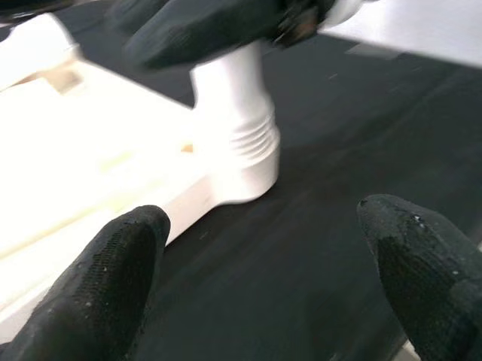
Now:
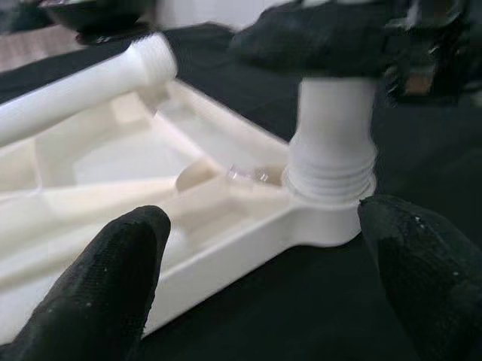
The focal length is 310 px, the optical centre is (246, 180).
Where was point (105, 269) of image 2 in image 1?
on the gripper
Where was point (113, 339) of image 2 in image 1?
on the gripper
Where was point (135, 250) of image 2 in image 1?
on the gripper
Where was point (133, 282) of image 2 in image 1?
on the gripper
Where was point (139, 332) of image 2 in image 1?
on the gripper
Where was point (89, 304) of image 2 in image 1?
on the gripper
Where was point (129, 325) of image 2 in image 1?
on the gripper
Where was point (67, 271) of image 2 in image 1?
on the gripper
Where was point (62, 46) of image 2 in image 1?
out of view
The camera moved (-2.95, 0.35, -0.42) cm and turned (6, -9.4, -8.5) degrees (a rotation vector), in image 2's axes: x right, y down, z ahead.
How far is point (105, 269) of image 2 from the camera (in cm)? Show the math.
Same point in image 1: it moves with the camera, so can't triangulate
Depth by eye ≈ 6.5 cm
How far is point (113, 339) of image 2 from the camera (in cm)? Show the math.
Same point in image 1: it moves with the camera, so can't triangulate
Depth by eye ≈ 6.3 cm
